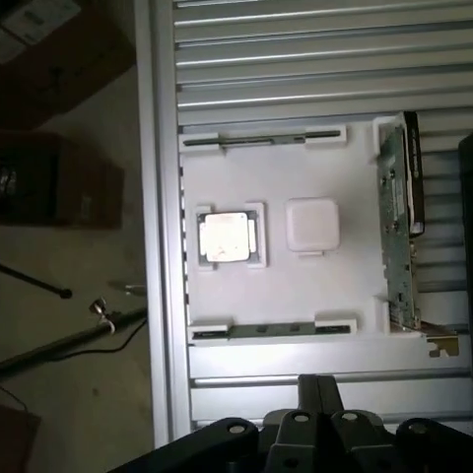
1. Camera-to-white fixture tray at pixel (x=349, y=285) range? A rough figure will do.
0.35 m
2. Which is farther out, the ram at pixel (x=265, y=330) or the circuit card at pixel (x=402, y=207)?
the ram
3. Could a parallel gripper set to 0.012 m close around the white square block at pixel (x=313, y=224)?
nope
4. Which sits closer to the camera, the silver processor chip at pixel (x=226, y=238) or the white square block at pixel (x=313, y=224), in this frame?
the white square block
